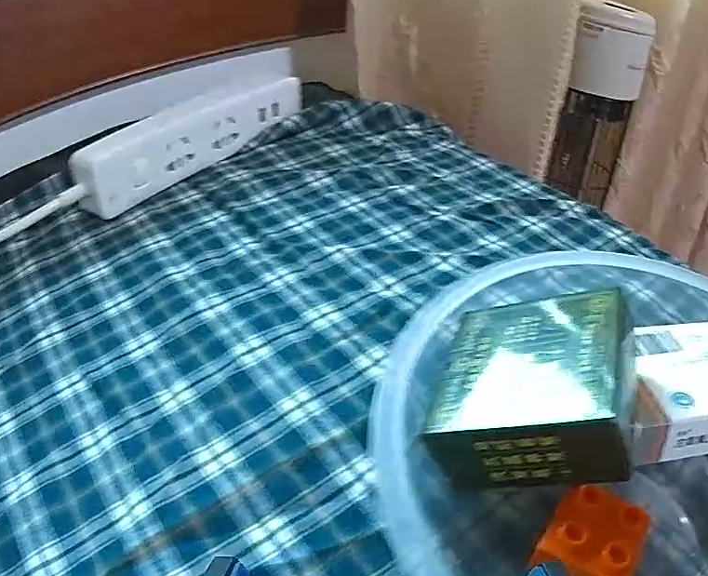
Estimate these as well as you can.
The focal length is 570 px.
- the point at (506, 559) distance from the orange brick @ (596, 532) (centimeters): 3.2
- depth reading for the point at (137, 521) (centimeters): 17.6
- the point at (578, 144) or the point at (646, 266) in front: point at (646, 266)
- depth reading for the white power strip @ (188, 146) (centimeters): 37.3
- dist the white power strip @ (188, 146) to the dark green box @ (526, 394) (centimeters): 29.4
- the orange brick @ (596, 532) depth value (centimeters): 15.3
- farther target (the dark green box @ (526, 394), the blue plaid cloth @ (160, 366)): blue plaid cloth
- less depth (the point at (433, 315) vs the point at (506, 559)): point at (506, 559)
